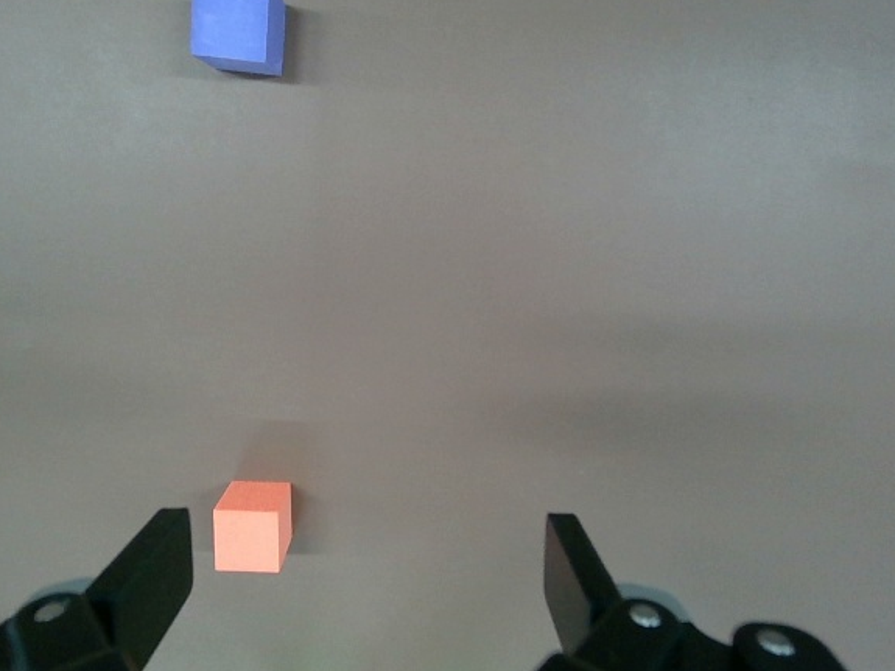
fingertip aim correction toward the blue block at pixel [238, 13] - 12.2 cm to the left, 25.0 cm up
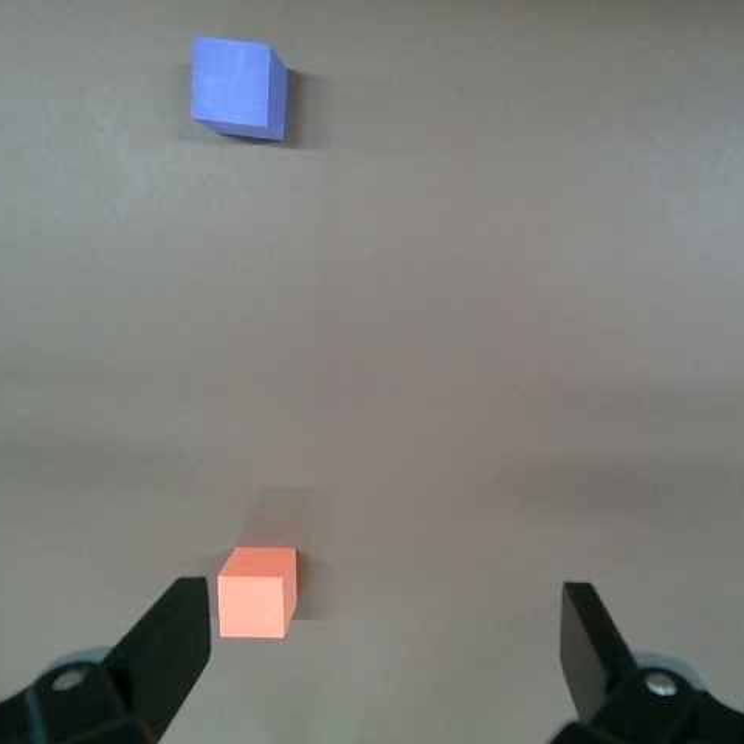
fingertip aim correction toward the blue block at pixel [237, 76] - 13.5 cm to the left, 25.4 cm up
